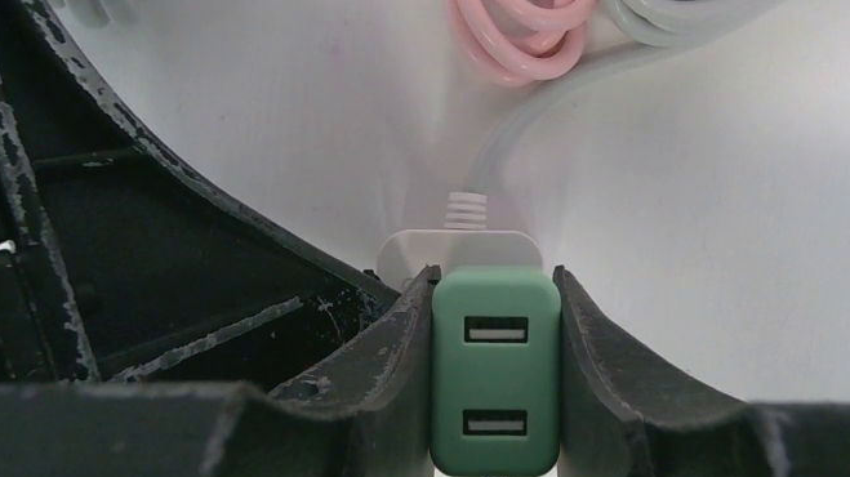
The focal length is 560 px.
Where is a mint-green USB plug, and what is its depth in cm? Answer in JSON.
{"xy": [493, 303], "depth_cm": 11.1}
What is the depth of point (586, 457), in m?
0.092
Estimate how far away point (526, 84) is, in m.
0.188
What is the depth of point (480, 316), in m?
0.110
